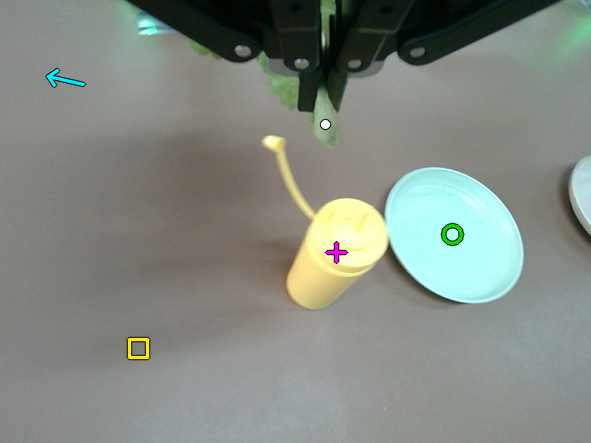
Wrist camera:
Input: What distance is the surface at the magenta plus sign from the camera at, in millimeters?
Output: 279
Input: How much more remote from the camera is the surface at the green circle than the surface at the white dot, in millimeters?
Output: 342
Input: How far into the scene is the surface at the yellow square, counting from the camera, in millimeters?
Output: 372
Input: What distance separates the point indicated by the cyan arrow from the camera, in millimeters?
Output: 504
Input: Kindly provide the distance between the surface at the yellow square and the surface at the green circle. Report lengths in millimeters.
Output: 421
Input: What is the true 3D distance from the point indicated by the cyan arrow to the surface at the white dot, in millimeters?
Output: 529
